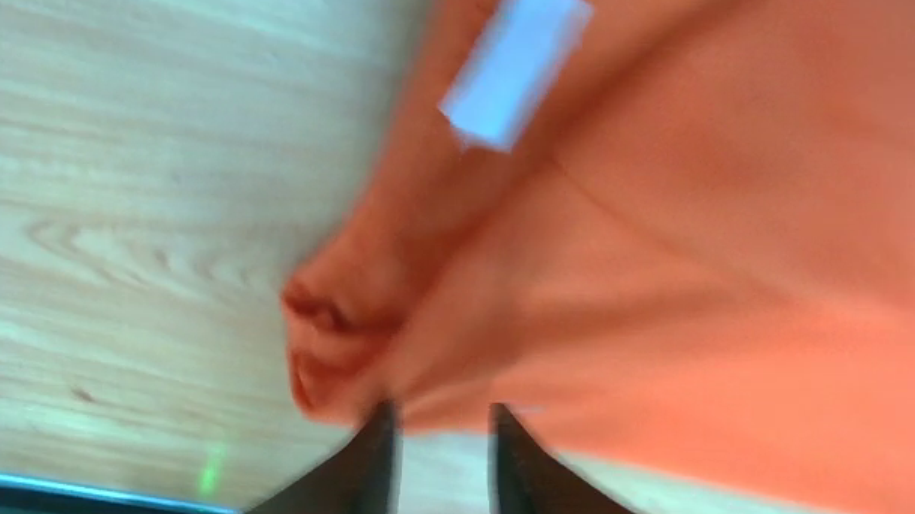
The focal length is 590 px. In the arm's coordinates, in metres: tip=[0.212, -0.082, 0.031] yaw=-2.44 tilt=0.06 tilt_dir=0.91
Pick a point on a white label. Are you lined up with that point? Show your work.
White label: pixel (533, 32)
Where the gripper would land: (448, 361)
Error right in the image ≈ 0.013 m
Error up in the image ≈ 0.087 m
Image right, in the arm's axes = (cos(yaw), sin(yaw)) = (cos(-2.44), sin(-2.44)) = (-0.764, -0.645)
Image up, in the arm's axes = (-sin(yaw), cos(yaw)) = (0.645, -0.764)
Move = error right · image right + error up · image up = 0.013 · (-0.764, -0.645) + 0.087 · (0.645, -0.764) = (0.046, -0.075) m
New position = tip + move = (0.212, -0.082) + (0.046, -0.075) = (0.258, -0.157) m
Distance to move = √(0.046² + (-0.075)²) = 0.088 m
Lined up (within 0.02 m)? 0.088 ≥ 0.02, so no
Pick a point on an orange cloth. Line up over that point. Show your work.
Orange cloth: pixel (680, 275)
Where the gripper would land: (448, 361)
Error right in the image ≈ 0.055 m
Error up in the image ≈ 0.032 m
Image right, in the arm's axes = (cos(yaw), sin(yaw)) = (cos(-2.44), sin(-2.44)) = (-0.764, -0.645)
Image up, in the arm's axes = (-sin(yaw), cos(yaw)) = (0.645, -0.764)
Move = error right · image right + error up · image up = 0.055 · (-0.764, -0.645) + 0.032 · (0.645, -0.764) = (-0.021, -0.060) m
New position = tip + move = (0.212, -0.082) + (-0.021, -0.060) = (0.191, -0.142) m
Distance to move = √((-0.021)² + (-0.060)²) = 0.064 m
Lined up before moving (within 0.02 m)? 0.064 ≥ 0.02, so no
